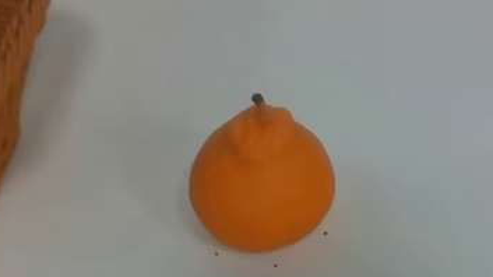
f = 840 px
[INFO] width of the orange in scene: 8.1 cm
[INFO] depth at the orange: 45.4 cm
